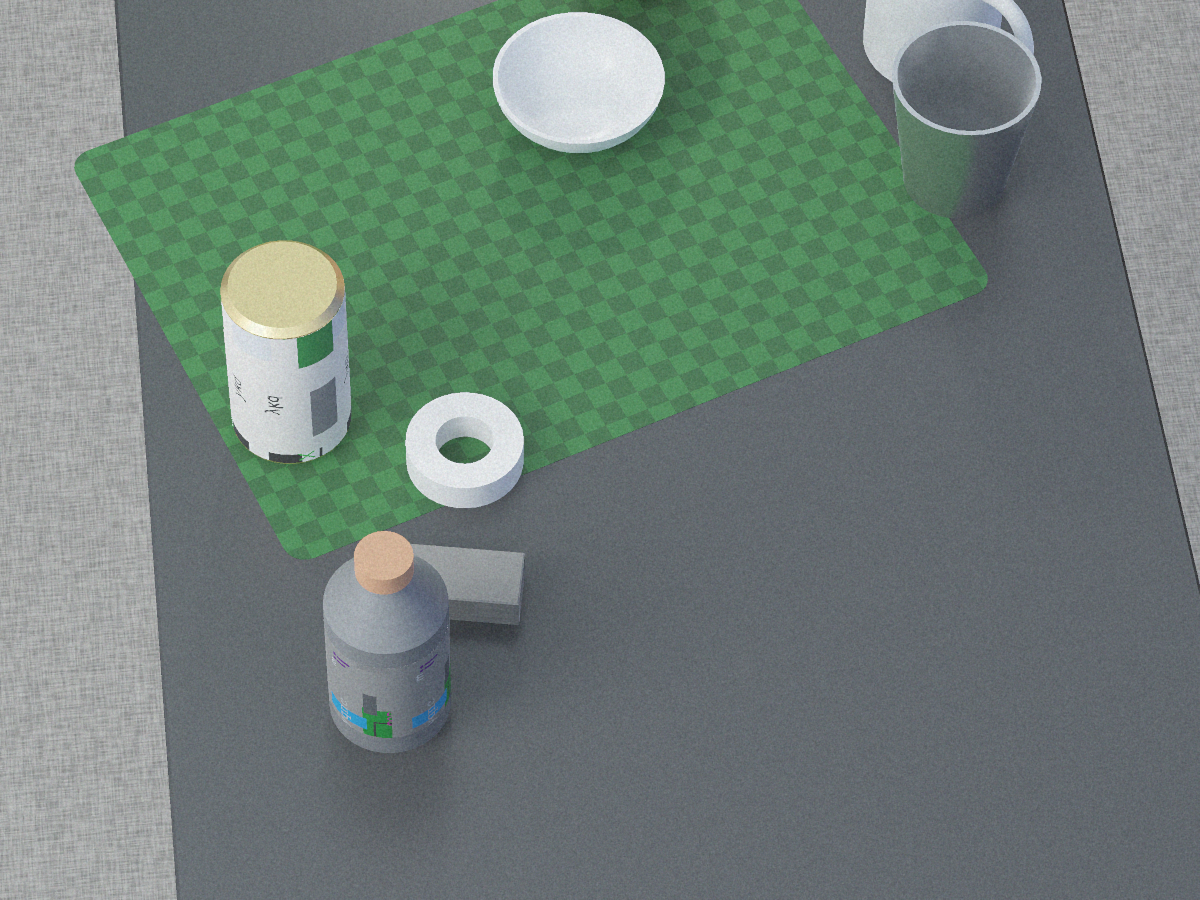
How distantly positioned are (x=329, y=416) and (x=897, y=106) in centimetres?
36.8

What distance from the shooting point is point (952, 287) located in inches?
100.11

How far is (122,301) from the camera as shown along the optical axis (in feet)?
11.605

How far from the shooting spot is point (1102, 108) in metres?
3.666

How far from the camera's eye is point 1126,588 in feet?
7.956

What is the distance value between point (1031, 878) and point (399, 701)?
339 millimetres

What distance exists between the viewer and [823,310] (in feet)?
8.307

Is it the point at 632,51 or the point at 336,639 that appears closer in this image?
the point at 336,639

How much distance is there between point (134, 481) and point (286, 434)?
1.017m

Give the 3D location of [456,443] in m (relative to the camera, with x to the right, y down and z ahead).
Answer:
(-0.079, -0.004, 2.475)

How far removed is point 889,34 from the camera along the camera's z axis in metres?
2.602

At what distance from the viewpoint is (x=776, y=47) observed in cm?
264.5

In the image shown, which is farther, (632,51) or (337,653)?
(632,51)

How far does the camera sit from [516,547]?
2.435 m

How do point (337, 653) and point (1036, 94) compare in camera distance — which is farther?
point (1036, 94)

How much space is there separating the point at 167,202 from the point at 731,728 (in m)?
0.474

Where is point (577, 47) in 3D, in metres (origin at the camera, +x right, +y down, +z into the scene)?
(-0.013, -0.235, 2.625)
